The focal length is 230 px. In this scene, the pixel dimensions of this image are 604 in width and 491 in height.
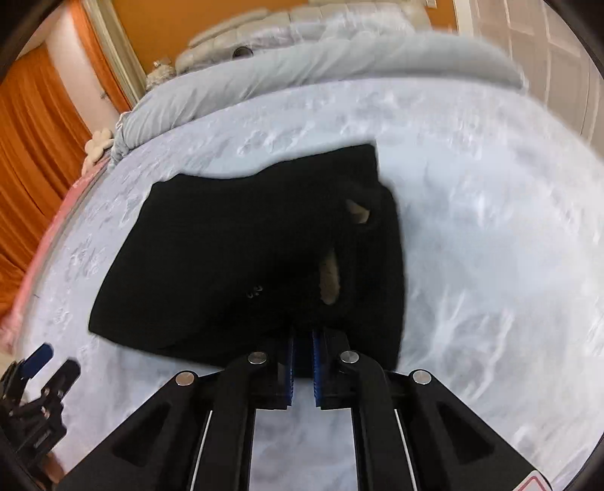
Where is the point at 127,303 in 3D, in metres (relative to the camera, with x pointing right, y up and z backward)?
(-0.166, -0.047, -0.170)

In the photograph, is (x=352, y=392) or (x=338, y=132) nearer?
(x=352, y=392)

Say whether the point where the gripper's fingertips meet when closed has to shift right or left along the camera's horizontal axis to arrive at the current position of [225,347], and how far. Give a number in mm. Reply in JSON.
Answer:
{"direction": "left", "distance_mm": 49}

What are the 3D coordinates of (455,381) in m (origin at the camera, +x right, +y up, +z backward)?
(0.102, -0.087, -0.116)

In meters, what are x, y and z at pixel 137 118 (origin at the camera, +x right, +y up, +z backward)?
(-0.752, 0.614, -0.724)

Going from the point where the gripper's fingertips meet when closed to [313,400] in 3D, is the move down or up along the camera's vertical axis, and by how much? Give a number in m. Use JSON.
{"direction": "down", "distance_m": 0.063}

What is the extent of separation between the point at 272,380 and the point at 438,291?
144 millimetres

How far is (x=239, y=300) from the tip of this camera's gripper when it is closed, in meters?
0.041

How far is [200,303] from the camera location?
0.146 meters

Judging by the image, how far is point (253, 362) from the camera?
0.075 m

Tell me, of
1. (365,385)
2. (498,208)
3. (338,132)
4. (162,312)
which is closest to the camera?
(365,385)

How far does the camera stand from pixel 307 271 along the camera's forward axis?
12.5cm

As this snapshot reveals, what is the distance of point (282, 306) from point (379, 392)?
7.2 centimetres

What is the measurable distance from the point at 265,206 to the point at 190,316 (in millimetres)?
98

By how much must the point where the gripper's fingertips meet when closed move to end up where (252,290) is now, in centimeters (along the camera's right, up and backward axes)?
(-3.1, 1.5, -0.4)

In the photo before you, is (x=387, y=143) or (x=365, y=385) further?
(x=387, y=143)

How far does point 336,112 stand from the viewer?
0.388 m

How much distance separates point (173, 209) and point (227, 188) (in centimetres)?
7.0

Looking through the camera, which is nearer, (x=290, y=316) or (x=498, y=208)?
(x=290, y=316)

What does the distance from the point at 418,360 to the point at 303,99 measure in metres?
0.574

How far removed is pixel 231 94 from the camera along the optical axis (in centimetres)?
64.2

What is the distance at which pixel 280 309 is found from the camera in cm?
12.0

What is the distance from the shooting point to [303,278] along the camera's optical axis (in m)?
0.124

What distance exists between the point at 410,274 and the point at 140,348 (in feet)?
0.788

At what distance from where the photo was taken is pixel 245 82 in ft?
2.006

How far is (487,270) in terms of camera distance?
151 millimetres

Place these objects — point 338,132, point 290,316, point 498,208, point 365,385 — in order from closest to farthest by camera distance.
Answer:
point 365,385
point 290,316
point 498,208
point 338,132
